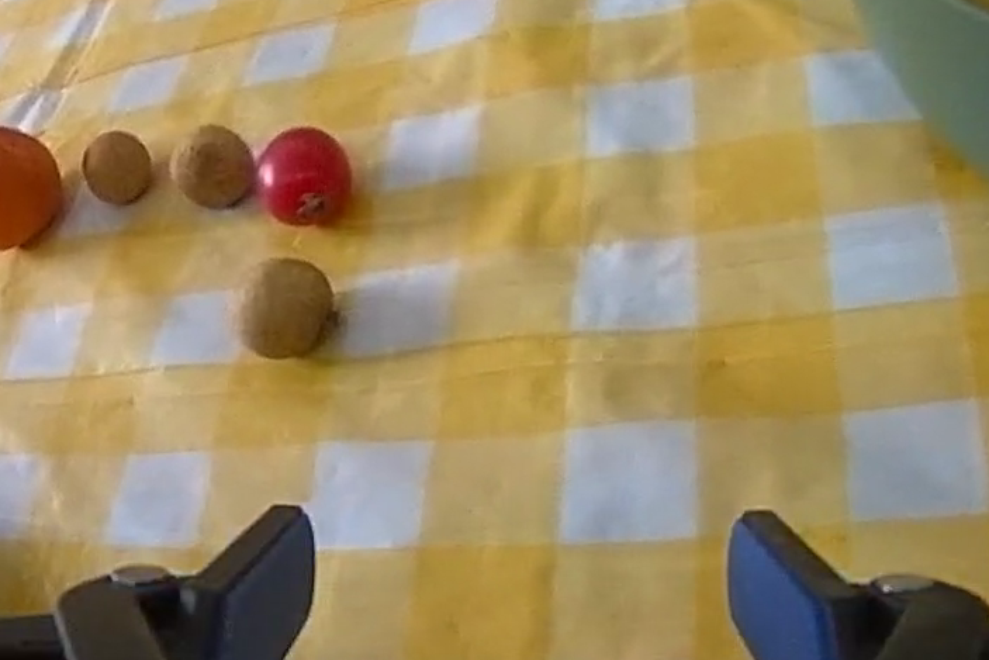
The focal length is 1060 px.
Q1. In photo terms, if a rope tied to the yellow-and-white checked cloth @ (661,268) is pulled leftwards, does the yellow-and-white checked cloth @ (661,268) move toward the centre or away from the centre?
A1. toward the centre

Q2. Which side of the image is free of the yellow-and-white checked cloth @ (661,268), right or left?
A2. left

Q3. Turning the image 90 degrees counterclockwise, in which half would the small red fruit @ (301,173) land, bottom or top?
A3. bottom

